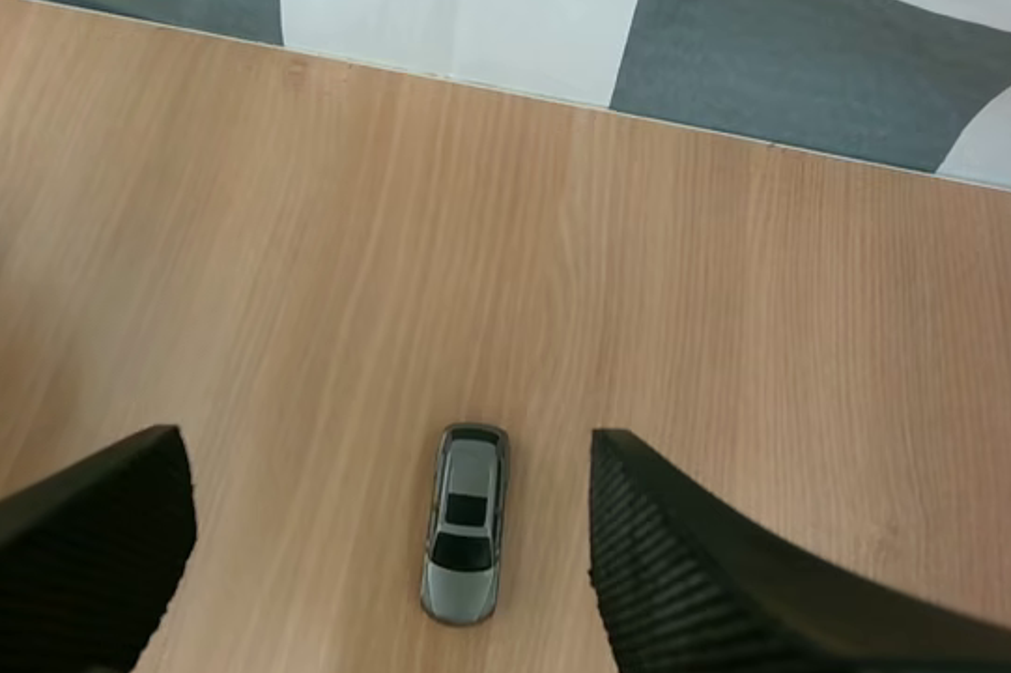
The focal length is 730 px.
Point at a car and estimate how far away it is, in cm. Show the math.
Location: (468, 548)
Opposite edges: (456, 625), (474, 426)
Span in pixels = √((474 - 456)² + (625 - 426)²) = 200 px
Real span ≈ 6.6 cm
Distance = focal length × real span / span in pixels = 730 × 6.6 / 200 = 24.1 cm
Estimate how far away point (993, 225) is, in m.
0.327
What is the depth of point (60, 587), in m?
0.080
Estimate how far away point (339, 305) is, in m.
0.295
